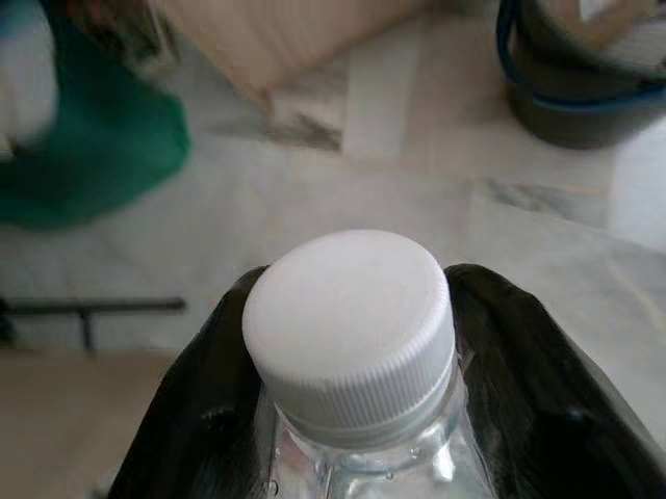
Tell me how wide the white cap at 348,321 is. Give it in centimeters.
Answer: 3.1 centimeters
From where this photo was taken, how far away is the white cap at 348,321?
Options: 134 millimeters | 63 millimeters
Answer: 63 millimeters
